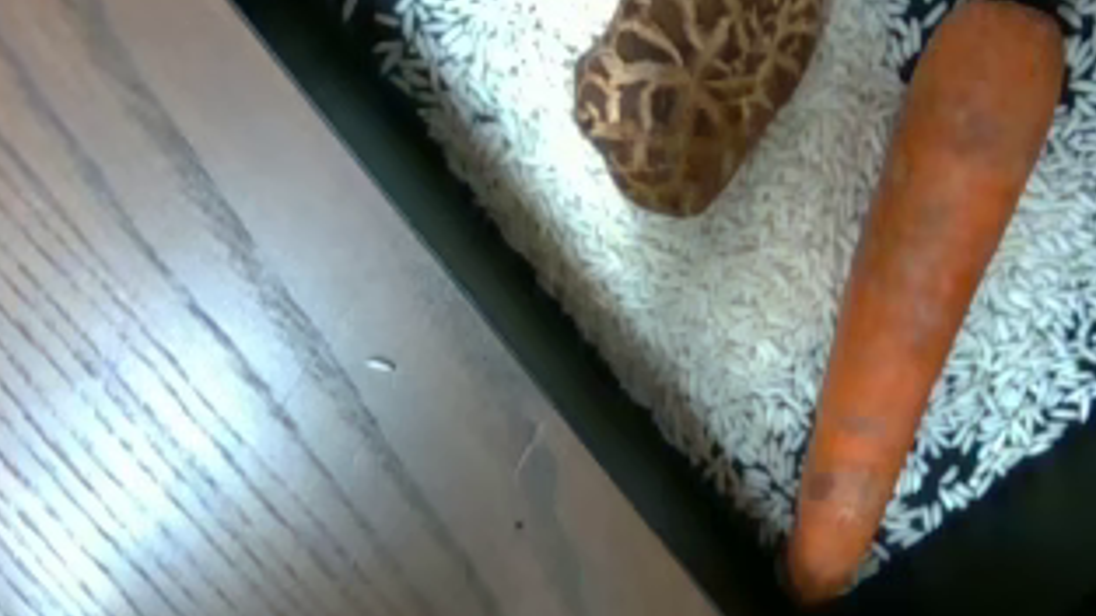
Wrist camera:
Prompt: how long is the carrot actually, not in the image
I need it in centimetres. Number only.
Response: 13.1

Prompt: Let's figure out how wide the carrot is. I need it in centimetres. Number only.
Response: 2.4

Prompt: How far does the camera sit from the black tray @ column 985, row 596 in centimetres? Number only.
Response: 24.9

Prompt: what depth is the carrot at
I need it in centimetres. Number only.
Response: 21.5

